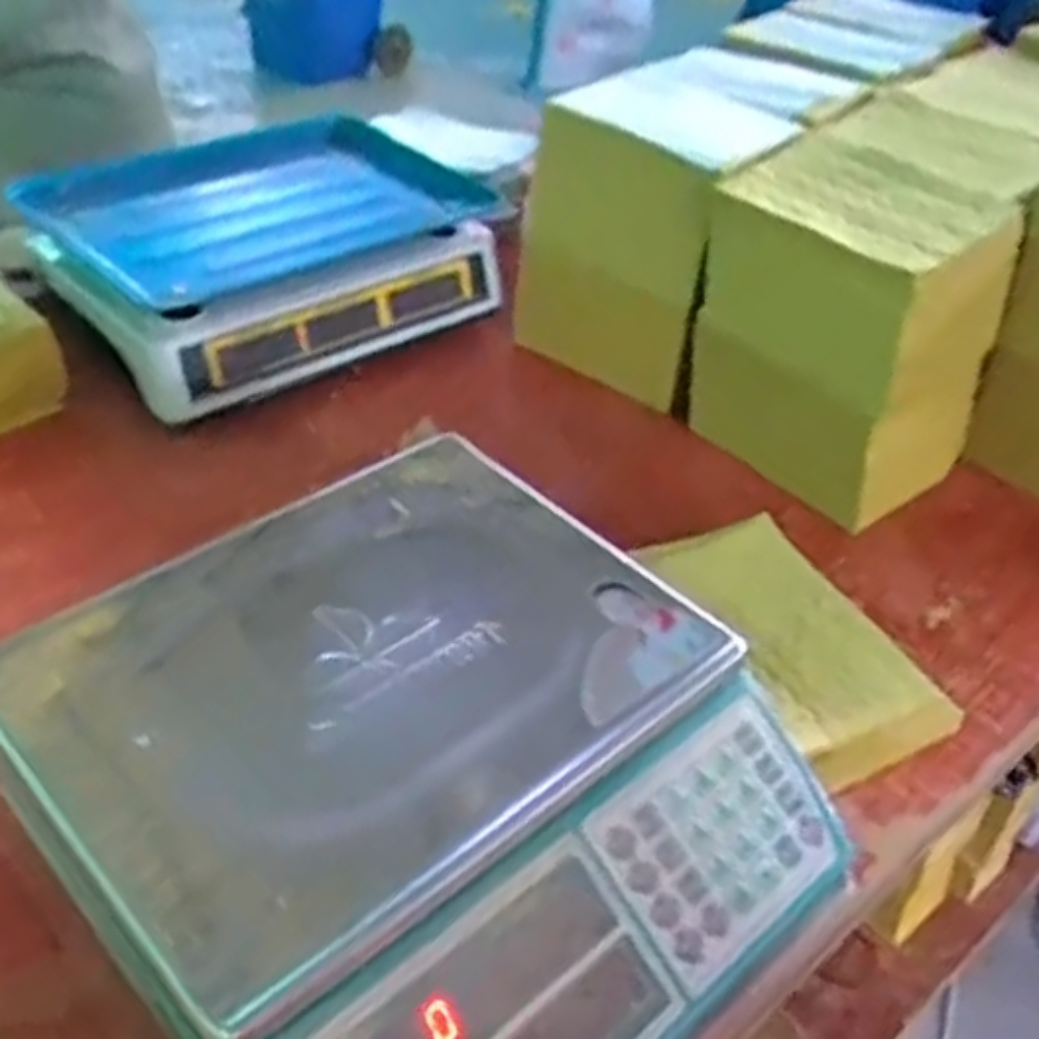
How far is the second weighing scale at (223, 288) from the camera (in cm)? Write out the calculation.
Edge pixels: (49, 288), (499, 197)
True size: about 37.4 cm
Size in the image = sqrt((499 - 49)^2 + (288 - 197)^2) = 459 px
Focal length: about 1110 px
Depth = focal length * true size / size in the image = 1110 * 37.4 / 459 = 90.4 cm
